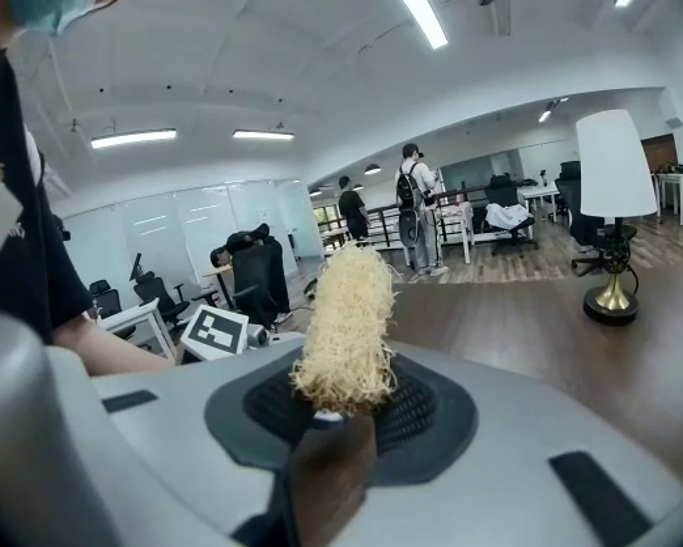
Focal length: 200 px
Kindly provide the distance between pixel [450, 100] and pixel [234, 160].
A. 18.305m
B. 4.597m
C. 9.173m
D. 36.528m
B
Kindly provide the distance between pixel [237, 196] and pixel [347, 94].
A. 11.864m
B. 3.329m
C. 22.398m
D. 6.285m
B
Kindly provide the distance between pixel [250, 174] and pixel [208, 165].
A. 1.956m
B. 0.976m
B
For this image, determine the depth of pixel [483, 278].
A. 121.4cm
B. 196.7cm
B
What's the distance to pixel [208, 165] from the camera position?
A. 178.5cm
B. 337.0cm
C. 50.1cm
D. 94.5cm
B
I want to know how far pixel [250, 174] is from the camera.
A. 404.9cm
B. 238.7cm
A
